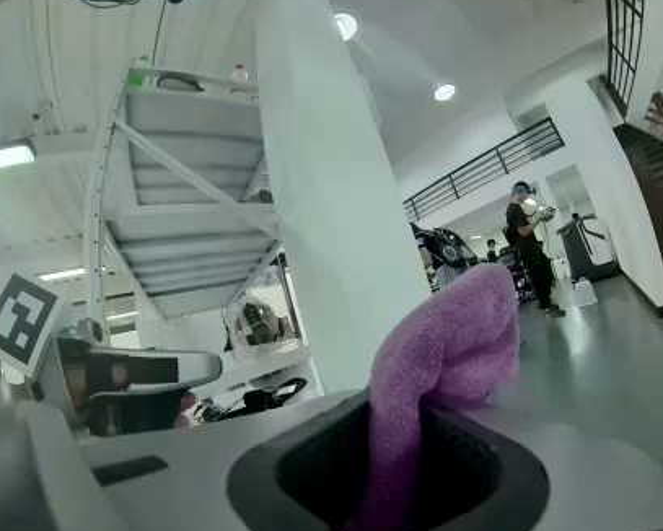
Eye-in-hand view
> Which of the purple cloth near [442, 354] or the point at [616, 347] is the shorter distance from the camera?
the purple cloth near [442, 354]
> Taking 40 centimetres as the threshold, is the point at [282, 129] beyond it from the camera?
yes
